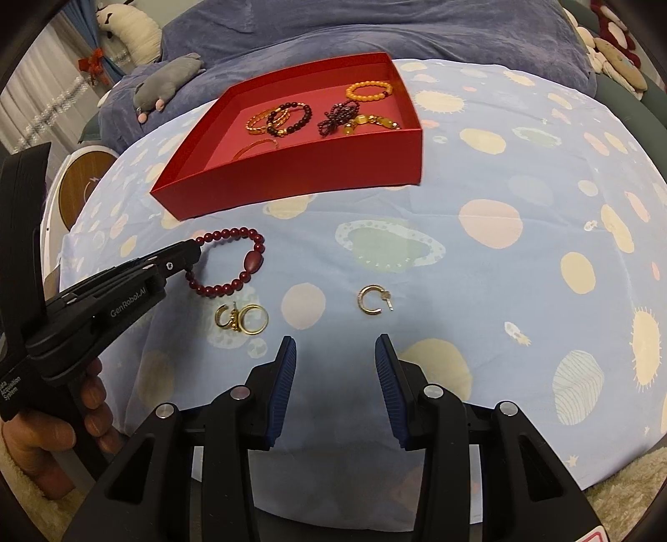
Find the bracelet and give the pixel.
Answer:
[254, 261]

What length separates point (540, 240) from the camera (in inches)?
5.49

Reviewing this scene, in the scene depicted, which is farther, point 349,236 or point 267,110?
point 267,110

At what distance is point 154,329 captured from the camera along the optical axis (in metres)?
0.181

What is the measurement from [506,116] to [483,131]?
0.065 metres

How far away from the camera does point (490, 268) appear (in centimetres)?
14.2

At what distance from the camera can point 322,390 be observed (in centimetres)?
13.5

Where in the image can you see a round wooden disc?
(86,186)

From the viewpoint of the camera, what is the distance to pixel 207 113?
0.257 metres

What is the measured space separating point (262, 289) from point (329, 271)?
0.048 metres

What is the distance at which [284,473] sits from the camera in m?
0.116

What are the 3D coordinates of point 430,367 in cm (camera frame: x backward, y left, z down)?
(-12.7, -5.2, 4.7)

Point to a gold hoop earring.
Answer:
(371, 299)

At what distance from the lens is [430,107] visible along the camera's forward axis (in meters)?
0.232

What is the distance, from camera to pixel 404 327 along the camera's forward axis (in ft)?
0.459

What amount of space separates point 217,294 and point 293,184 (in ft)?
0.334

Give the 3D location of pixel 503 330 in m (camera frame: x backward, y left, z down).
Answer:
(-0.124, -0.097, 0.029)

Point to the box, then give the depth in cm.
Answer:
[300,175], 18.1 cm

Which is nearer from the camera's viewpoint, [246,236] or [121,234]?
[246,236]

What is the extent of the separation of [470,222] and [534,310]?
7.4 cm

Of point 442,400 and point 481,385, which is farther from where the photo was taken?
point 481,385
